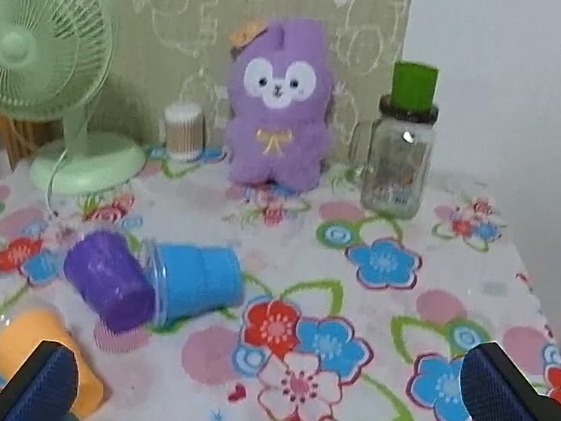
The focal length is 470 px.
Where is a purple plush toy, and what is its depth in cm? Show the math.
Pixel: (282, 84)
Edges: (230, 104), (327, 106)
Span in the image = √((327 − 230)² + (106 − 104)²) = 97 px
Physical span ≈ 12.4 cm
Depth = focal length × physical span ÷ span in the image = 470 × 12.4 ÷ 97 = 60.1 cm
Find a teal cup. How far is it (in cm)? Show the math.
Pixel: (194, 282)
Edges: (189, 244), (200, 314)
Span in the image = √((200 − 189)² + (314 − 244)²) = 71 px
Physical span ≈ 6.0 cm
Depth = focal length × physical span ÷ span in the image = 470 × 6.0 ÷ 71 = 39.7 cm
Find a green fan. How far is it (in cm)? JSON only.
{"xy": [35, 19], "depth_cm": 42.0}
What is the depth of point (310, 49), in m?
0.573
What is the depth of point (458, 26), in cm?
56.4
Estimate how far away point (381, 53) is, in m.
0.602
